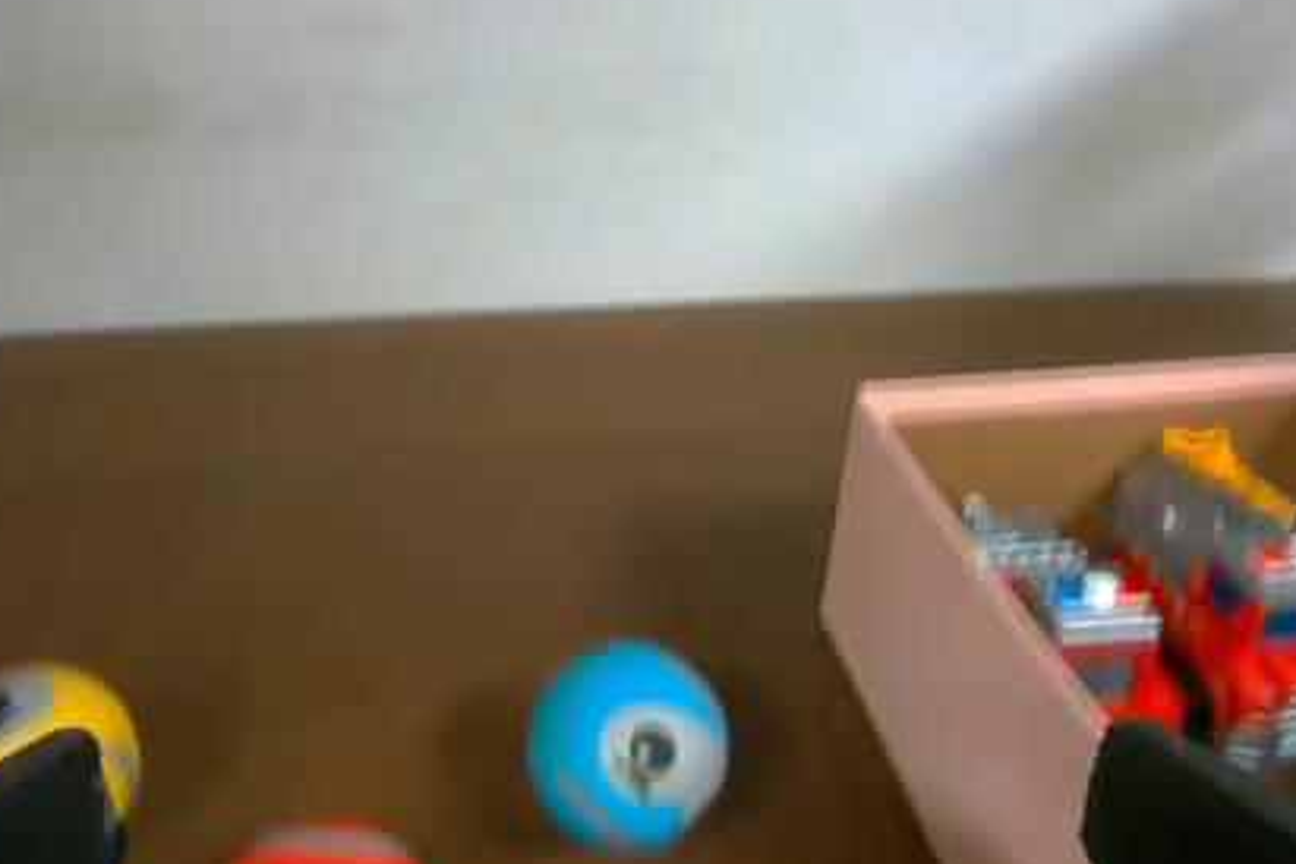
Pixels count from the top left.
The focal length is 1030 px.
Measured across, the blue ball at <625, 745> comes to 5.7 cm.
